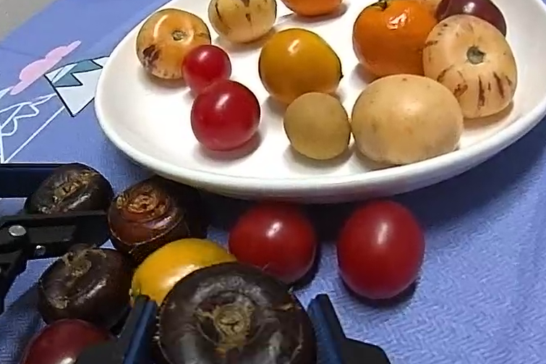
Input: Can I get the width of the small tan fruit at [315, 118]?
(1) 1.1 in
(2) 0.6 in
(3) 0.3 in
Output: (1)
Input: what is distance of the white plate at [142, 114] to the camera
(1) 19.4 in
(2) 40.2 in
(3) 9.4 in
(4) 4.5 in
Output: (3)
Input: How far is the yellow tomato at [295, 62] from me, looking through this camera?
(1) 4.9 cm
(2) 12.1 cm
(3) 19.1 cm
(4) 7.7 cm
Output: (3)
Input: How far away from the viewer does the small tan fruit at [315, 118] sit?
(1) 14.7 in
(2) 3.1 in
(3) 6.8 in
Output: (3)
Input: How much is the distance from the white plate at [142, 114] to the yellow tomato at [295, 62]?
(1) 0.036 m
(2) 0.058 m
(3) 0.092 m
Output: (3)
